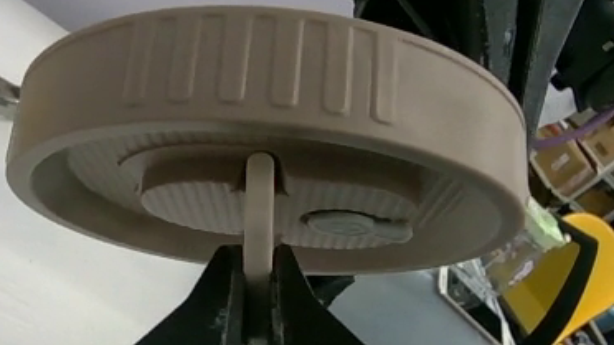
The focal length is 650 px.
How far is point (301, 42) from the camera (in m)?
0.106
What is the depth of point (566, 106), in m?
0.492
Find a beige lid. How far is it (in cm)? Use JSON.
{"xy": [396, 142], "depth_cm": 10.6}
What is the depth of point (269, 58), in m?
0.105
